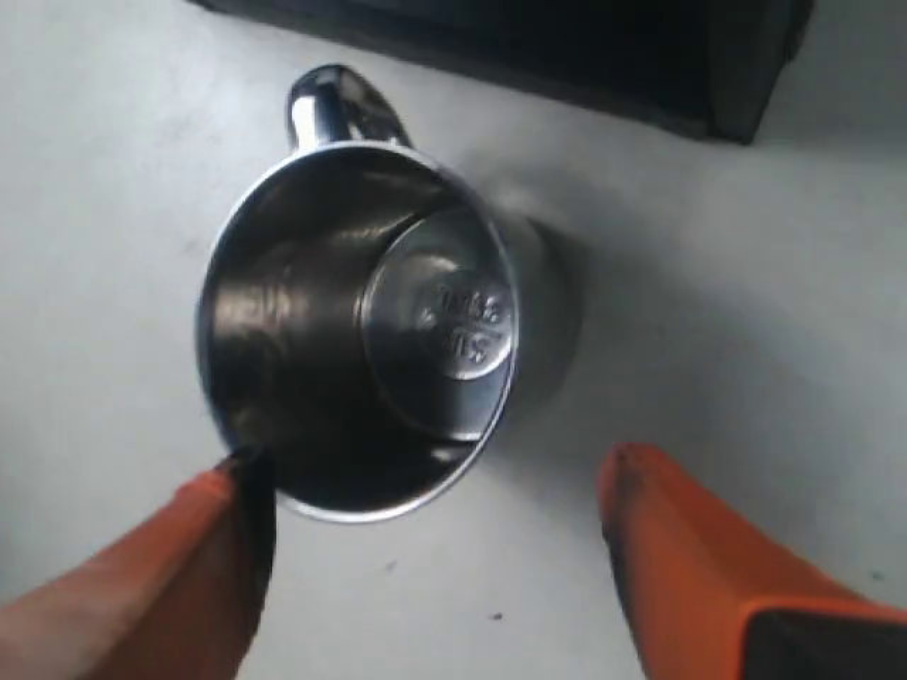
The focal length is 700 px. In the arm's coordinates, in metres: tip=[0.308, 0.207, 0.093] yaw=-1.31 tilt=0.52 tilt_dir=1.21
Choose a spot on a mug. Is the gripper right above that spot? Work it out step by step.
Mug: at (362, 347)
Going straight down, the gripper lands at: (583, 401)
Error right in the picture: about -0.067 m
Error up in the picture: about 0.013 m
Picture right, in the arm's axes = (cos(yaw), sin(yaw)) = (cos(-1.31), sin(-1.31)) = (0.258, -0.966)
Picture up, in the arm's axes = (-sin(yaw), cos(yaw)) = (0.966, 0.258)
Move = error right * picture right + error up * picture up = -0.067 * (0.258, -0.966) + 0.013 * (0.966, 0.258) = (-0.005, 0.068) m
Goal = tip + move = (0.308, 0.207) + (-0.005, 0.068) = (0.303, 0.275) m
Distance to move = sqrt((-0.005)^2 + 0.068^2) = 0.068 m
Lined up (within 0.02 m)? 0.068 >= 0.02, so no
